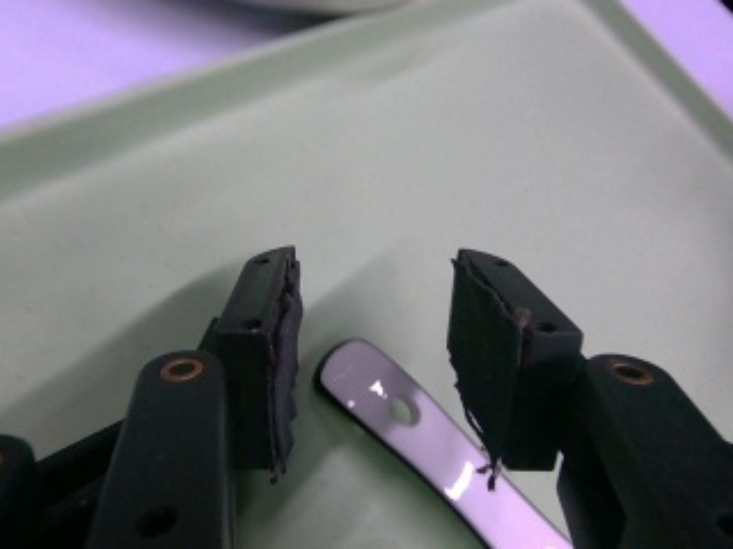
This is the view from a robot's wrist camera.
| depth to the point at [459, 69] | 18.9 centimeters |
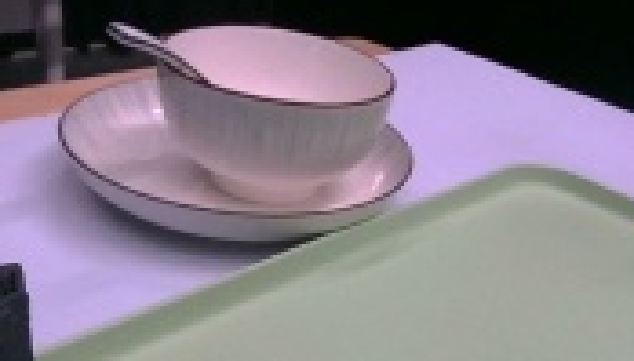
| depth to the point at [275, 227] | 35.0 centimeters |
